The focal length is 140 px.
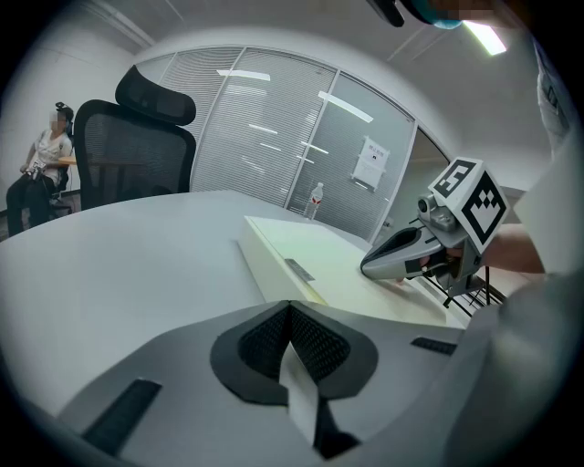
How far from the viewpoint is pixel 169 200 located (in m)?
0.323

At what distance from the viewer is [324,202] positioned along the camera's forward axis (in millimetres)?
1341

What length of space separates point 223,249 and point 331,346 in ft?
0.700

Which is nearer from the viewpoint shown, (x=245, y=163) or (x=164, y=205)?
(x=164, y=205)

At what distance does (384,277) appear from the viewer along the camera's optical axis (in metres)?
0.152

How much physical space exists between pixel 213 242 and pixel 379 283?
0.894 feet

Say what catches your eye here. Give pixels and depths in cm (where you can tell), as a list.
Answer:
- black office chair [137, 137]
- folder [347, 265]: 18.9 cm
- seated person [41, 173]

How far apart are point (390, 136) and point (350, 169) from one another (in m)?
0.642

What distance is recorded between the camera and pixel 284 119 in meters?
1.080

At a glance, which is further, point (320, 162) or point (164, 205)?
point (320, 162)

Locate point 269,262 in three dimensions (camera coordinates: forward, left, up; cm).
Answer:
(15.7, 2.3, -3.3)

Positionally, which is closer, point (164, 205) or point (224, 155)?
point (164, 205)

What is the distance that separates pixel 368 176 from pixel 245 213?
4.440 feet

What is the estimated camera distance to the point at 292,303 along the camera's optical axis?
0.331ft

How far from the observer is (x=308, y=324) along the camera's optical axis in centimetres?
8.0

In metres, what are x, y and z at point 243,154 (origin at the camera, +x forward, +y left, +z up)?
(1.176, 0.443, 0.758)

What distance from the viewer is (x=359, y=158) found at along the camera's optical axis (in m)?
1.195

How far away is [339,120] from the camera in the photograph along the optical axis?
107.9 centimetres
